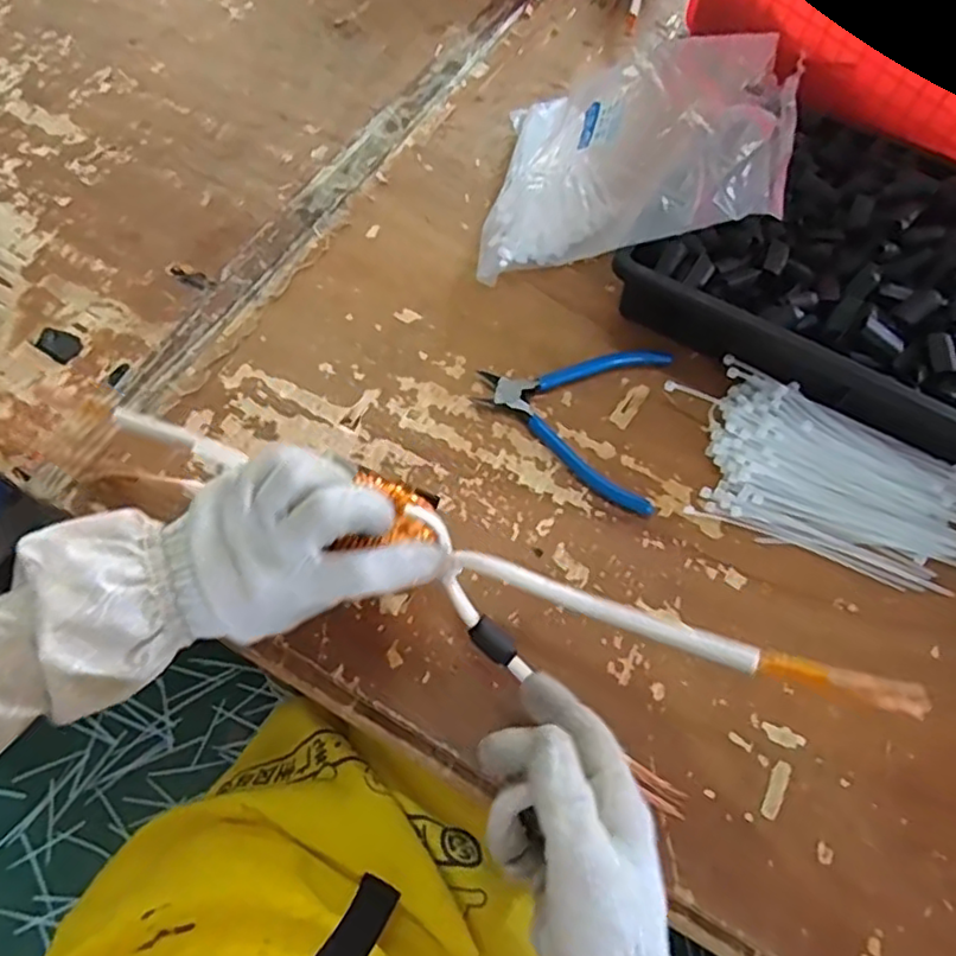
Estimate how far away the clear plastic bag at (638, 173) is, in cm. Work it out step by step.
Opposite edges: (478, 277), (775, 35)
Physical size parallel to the image plane ≈ 29.1 cm
Size in the image = sqrt((775 - 478)^2 + (277 - 35)^2) = 383 px
Focal length ≈ 720 px
Depth = focal length * physical size / size in the image = 720 * 29.1 / 383 = 54.7 cm
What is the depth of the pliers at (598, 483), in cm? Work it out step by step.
Opposite edges: (479, 372), (652, 514)
Physical size parallel to the image plane ≈ 15.8 cm
Size in the image = sqrt((652 - 479)^2 + (514 - 372)^2) = 224 px
Depth = focal length * physical size / size in the image = 720 * 15.8 / 224 = 50.8 cm
